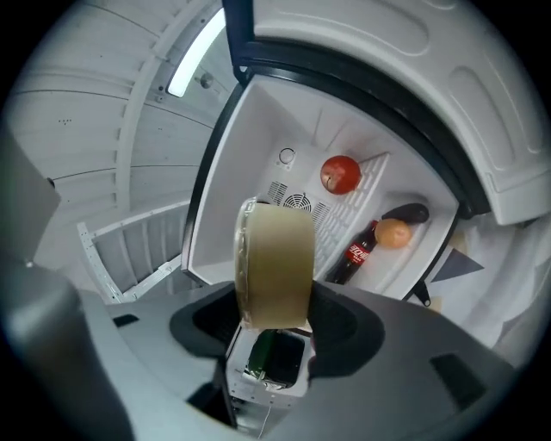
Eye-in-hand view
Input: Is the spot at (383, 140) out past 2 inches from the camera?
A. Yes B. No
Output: A.
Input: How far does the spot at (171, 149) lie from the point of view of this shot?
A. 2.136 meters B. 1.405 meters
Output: B.
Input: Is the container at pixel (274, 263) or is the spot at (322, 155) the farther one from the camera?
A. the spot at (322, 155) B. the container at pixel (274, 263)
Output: A.
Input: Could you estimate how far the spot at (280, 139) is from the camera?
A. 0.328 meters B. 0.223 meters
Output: A.
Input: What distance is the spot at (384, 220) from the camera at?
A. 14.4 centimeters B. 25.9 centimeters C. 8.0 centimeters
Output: B.
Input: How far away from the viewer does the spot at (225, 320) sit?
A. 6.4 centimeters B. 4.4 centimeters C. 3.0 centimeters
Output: A.
